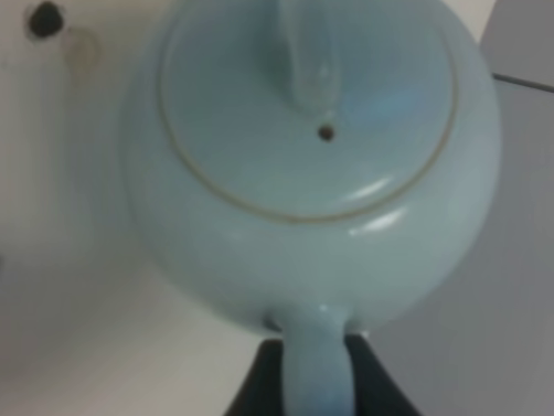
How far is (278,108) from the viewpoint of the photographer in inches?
4.25

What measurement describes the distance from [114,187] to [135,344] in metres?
0.061

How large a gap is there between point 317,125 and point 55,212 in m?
0.115

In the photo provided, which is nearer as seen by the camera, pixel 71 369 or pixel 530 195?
pixel 71 369

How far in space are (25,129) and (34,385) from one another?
0.083 meters

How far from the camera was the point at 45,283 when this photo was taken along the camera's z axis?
203 mm

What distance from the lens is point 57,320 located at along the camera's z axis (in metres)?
0.211

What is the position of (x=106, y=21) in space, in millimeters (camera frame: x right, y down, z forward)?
(-47, -52, 187)

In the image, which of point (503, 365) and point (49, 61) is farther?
point (503, 365)

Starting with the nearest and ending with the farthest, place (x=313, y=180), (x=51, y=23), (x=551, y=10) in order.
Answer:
(x=313, y=180) → (x=51, y=23) → (x=551, y=10)

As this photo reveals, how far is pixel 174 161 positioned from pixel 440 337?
1.120 feet

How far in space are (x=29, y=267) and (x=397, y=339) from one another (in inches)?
11.28

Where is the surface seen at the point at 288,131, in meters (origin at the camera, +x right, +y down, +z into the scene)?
(0.002, -0.012, 0.107)

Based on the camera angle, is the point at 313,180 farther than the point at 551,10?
No

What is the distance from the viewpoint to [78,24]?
18.2cm

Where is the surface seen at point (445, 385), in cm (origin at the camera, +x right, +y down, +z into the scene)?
(10.4, 11.0, 41.9)

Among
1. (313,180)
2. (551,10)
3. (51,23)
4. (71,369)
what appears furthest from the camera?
(551,10)

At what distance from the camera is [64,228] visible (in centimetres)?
20.1

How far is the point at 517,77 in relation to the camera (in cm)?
38.9

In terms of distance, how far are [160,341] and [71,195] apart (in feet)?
0.231

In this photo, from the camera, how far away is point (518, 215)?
15.49 inches

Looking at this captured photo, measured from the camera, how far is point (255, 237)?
0.352ft

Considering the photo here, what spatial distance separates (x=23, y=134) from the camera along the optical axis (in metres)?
0.183
